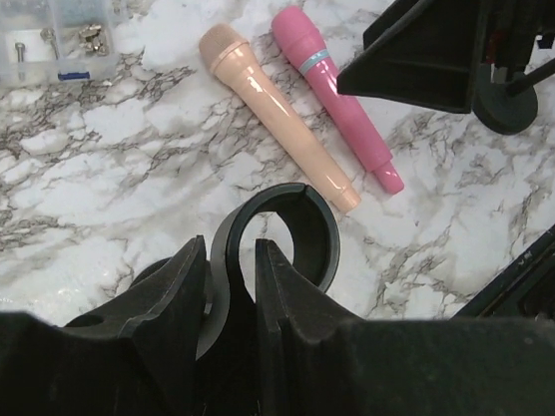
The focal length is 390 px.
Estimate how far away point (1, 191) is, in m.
0.339
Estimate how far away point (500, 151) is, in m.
0.514
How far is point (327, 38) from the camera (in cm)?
47.9
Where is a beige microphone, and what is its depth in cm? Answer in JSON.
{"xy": [228, 55], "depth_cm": 38.5}
